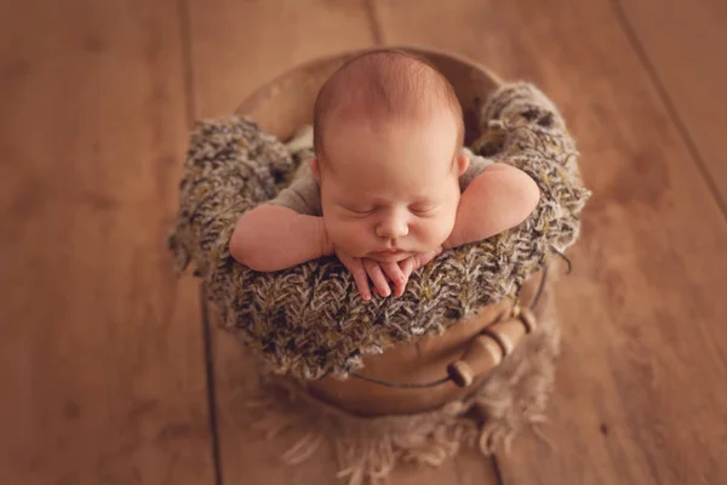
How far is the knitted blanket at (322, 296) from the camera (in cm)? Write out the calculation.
Endpoints: (167, 244), (589, 191)
Real size: about 38.9 cm
Size in the image = sqrt((589 - 167)^2 + (244 - 191)^2) = 425 px
Focal length: about 740 px
Depth = focal length * real size / size in the image = 740 * 38.9 / 425 = 67.7 cm
